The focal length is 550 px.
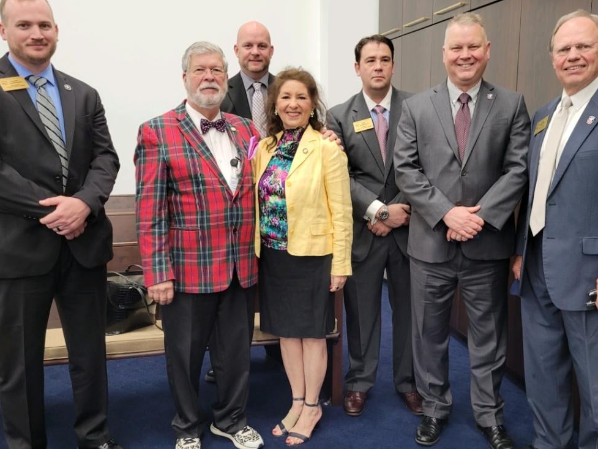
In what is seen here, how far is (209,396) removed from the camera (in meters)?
2.88

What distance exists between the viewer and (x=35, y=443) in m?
2.13

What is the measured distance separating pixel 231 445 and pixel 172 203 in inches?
43.5

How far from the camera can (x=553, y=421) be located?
214 cm

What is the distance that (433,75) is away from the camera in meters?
3.90

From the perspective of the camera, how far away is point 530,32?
2.84 m

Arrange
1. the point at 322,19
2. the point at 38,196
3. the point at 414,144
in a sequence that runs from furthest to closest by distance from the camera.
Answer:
the point at 322,19 → the point at 414,144 → the point at 38,196

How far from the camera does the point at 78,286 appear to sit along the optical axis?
2138mm

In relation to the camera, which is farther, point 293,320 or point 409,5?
point 409,5

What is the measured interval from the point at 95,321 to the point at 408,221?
1421mm

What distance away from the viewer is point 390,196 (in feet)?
8.40

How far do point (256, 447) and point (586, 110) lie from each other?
186 centimetres

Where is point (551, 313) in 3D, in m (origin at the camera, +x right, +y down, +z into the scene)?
(0.96, 0.34, 2.05)

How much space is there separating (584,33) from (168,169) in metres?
1.55

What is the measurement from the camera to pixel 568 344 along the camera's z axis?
202 cm

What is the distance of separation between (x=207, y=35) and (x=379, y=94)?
101 inches

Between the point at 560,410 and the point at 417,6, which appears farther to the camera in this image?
the point at 417,6

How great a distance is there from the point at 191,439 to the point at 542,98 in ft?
7.67

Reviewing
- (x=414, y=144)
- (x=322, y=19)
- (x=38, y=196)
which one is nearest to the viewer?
(x=38, y=196)

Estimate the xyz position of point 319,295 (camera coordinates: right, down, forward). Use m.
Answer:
(0.09, 0.30, 2.33)

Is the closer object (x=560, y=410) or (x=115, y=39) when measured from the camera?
(x=560, y=410)

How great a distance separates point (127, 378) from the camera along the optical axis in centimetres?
315

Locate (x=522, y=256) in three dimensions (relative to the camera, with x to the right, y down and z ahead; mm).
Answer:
(897, 128, 2162)
